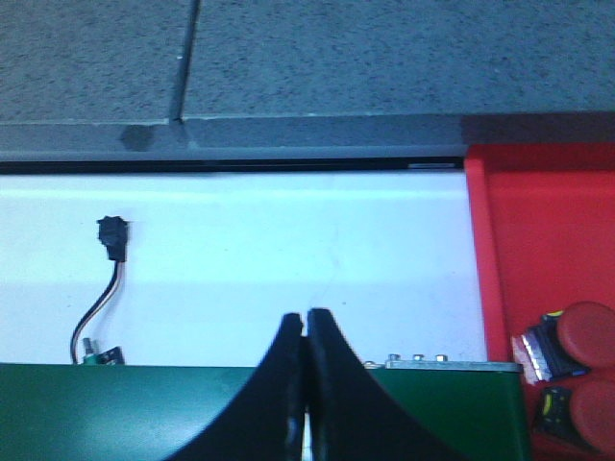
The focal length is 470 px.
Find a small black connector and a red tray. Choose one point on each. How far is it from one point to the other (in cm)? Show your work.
Small black connector: at (111, 228), depth ≈ 40.4 cm
Red tray: at (541, 197), depth ≈ 38.4 cm
Offset in the image plane ≈ 35.5 cm
Depth offset = 40.4 - 38.4 = 2.0 cm
Distance = √(offset in the image plane² + depth offset²) = √(35.5² + 2.0²) = 35.6 cm
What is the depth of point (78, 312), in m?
0.390
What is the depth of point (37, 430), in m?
0.288
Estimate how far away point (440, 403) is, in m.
0.270
